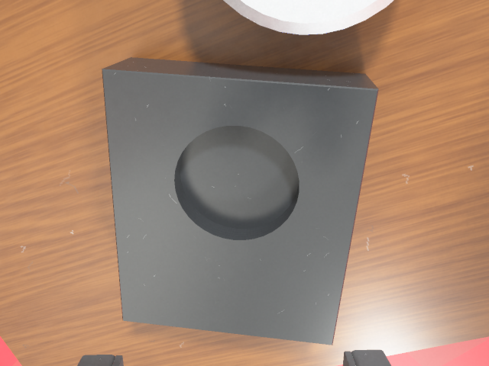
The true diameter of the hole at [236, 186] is 5.1 cm.
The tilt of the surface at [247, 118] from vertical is 90 degrees.
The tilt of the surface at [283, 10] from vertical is 90 degrees.
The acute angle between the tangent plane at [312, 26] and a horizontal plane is 43 degrees.
